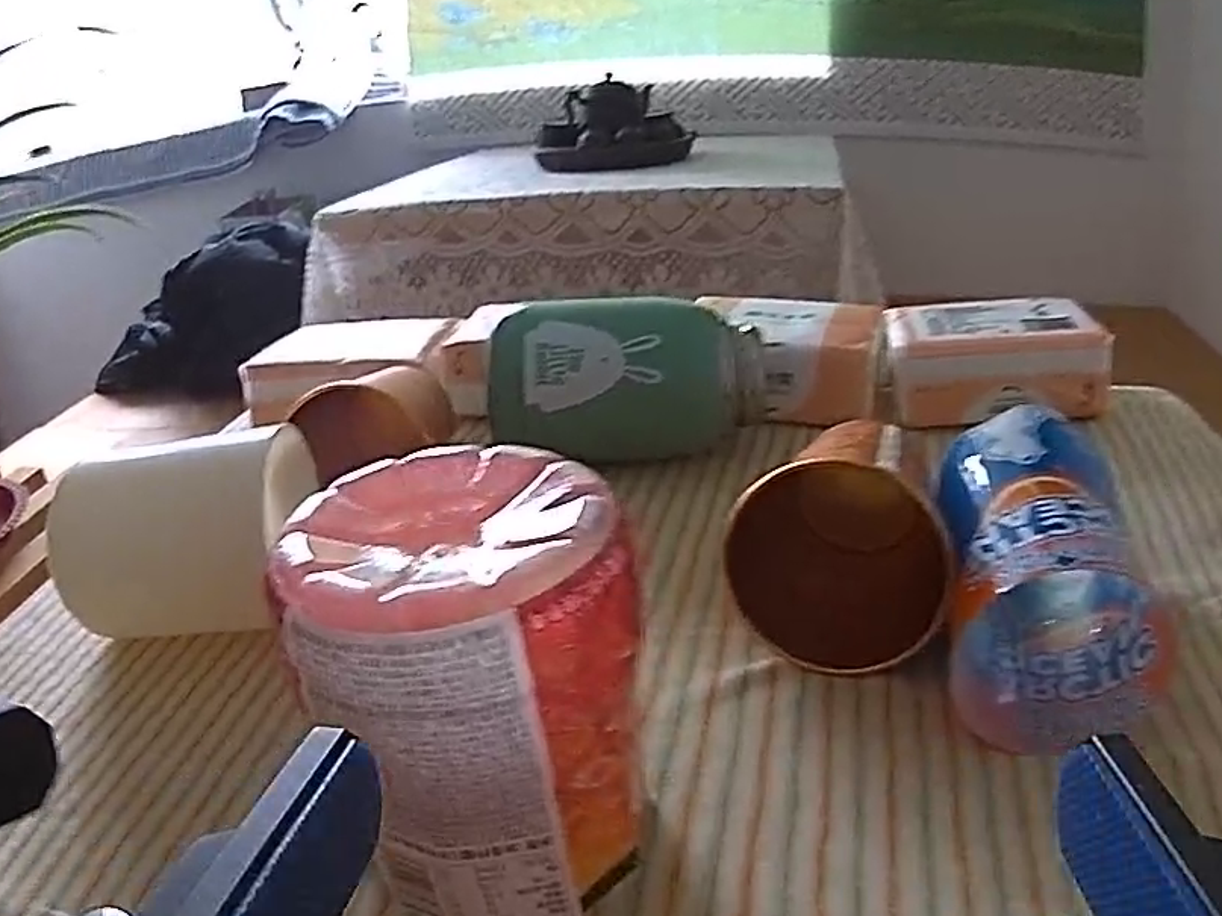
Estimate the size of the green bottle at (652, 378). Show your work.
True size ≈ 12.2 cm
Edges: (490, 385), (760, 375)
Size in pixels = √((760 - 490)² + (385 - 375)²) = 270 px
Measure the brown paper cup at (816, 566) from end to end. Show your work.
True size ≈ 7.1 cm
Edges: (736, 601), (936, 515)
Size in pixels = √((936 - 736)² + (601 - 515)²) = 218 px
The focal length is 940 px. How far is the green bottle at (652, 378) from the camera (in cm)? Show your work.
Distance from the camera = focal length · true size / size in pixels = 940 · 12.2 / 270 = 42.5 cm
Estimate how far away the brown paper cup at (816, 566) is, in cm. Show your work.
Distance from the camera = focal length · true size / size in pixels = 940 · 7.1 / 218 = 30.6 cm
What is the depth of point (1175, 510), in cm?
37.9
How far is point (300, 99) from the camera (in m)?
1.693
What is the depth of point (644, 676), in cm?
30.4
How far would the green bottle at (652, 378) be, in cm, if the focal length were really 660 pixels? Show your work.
Distance from the camera = focal length · true size / size in pixels = 660 · 12.2 / 270 = 29.8 cm
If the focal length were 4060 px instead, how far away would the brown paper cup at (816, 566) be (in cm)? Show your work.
Distance from the camera = focal length · true size / size in pixels = 4060 · 7.1 / 218 = 132.2 cm
